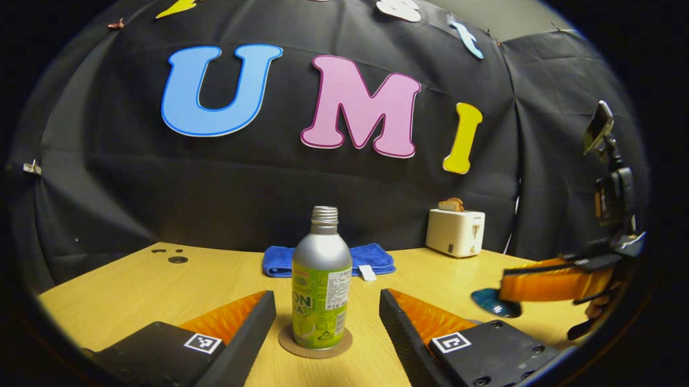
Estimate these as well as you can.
The depth at the table at (455, 284) is 38.8 centimetres.
The depth at the point at (334, 132) is 52.1 centimetres.
The depth at the point at (492, 291) is 32.6 centimetres.
The depth at the point at (344, 349) is 19.8 centimetres.
The depth at the point at (161, 259) is 35.5 centimetres.
The depth at the point at (292, 154) is 50.6 centimetres.
Along the camera's viewing axis, the point at (435, 252) is 64.3 centimetres out.
The point at (364, 201) is at a depth of 58.3 centimetres.
